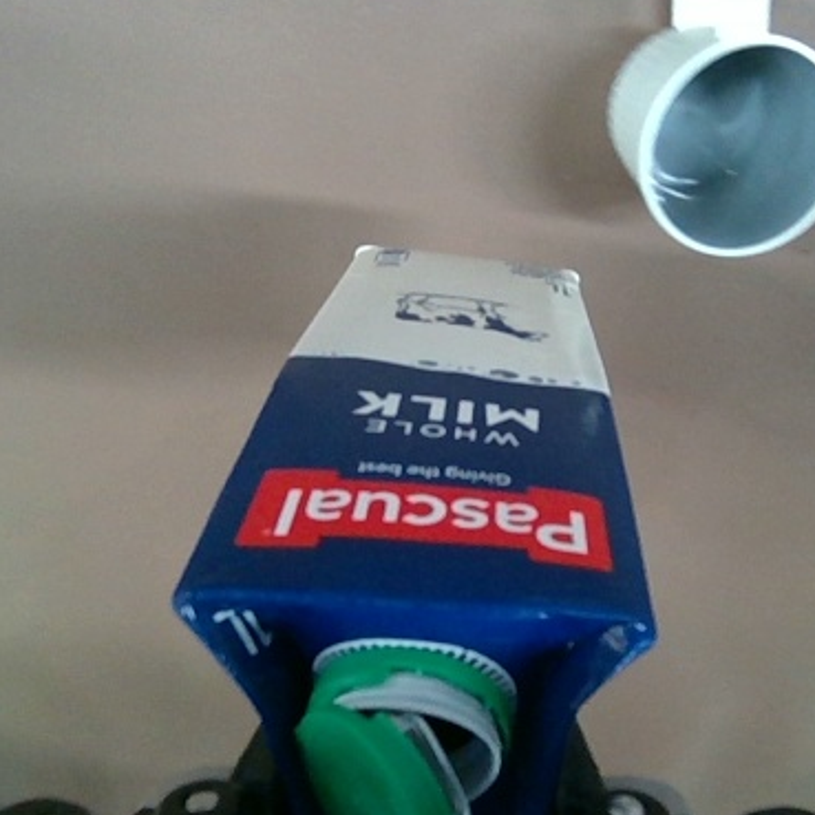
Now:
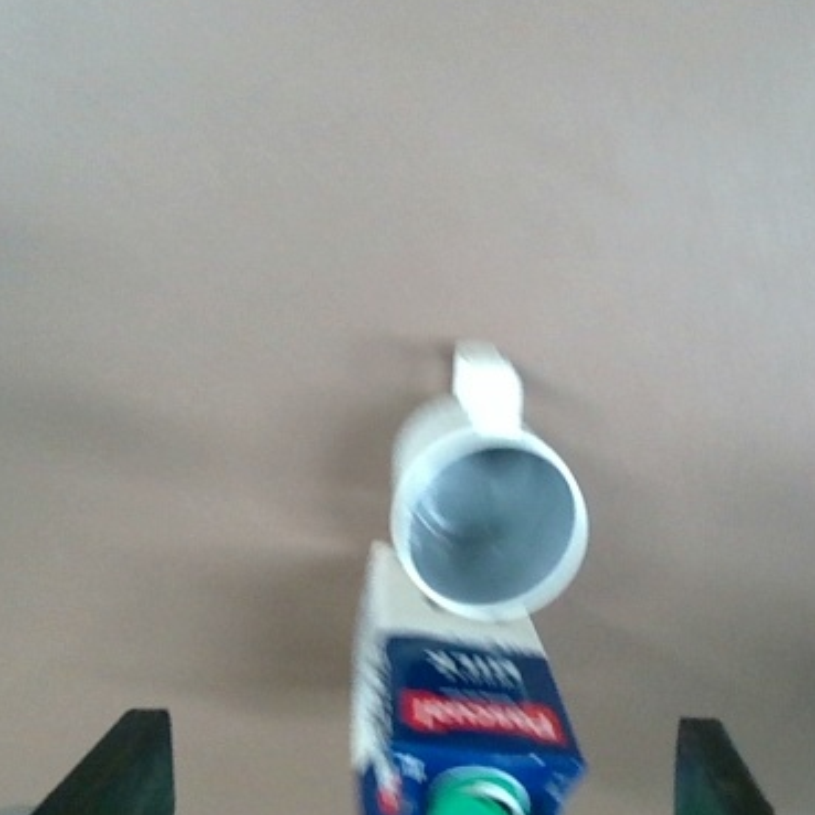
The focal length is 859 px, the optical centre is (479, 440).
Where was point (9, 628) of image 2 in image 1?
[254, 345]
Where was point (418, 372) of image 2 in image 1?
[628, 0]
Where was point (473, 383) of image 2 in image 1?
out of view
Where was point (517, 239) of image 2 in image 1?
out of view
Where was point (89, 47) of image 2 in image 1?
out of view
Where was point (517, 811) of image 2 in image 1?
moved
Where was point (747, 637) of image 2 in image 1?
out of view
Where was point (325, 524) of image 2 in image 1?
[543, 196]
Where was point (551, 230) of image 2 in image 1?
out of view
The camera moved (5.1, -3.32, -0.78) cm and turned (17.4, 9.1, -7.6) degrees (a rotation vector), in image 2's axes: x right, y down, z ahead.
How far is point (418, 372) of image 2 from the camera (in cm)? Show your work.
Match in image 1: (628, 0)
Lens distortion: small
Without the rotation = (628, 0) rotated by (-17.4, -9.1, 7.6) degrees = (516, 309)
Disparity in x = 516 − 418 = 98 px
Pixels from centre = 516 − 479 = 37 px
Depth = (focal length × move right − pixels from centre × move ahead) / disparity = (859 × 5.1 − 37 × (-0.78)) / 98 = (4380.9 − (-28.86)) / 98 = 4409.76 / 98 = 45.0 cm
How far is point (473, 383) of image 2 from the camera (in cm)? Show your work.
Match in image 1: out of view, so can't triangulate
Depth by eye ≈ 39.3 cm
